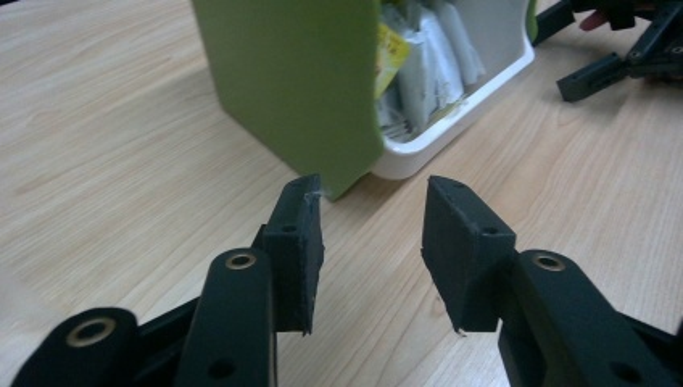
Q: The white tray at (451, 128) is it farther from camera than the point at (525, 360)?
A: yes
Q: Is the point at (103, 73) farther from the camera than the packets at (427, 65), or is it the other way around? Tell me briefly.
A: The more distant is the point at (103, 73).
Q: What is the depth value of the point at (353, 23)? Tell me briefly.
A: About 11.8cm.
